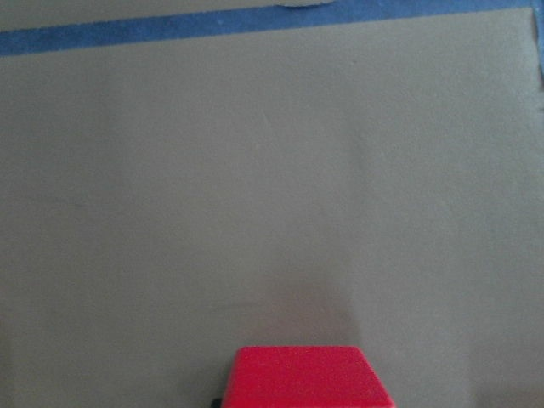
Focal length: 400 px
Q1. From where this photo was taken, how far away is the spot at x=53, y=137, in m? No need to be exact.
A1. 0.16 meters

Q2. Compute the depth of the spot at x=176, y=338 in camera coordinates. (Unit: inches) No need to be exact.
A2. 6 inches

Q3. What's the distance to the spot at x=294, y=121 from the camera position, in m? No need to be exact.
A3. 0.16 meters

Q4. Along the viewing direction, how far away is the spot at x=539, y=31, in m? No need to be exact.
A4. 0.17 meters

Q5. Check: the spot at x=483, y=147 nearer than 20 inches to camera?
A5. yep

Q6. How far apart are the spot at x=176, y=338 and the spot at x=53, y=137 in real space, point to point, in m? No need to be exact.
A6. 0.09 meters

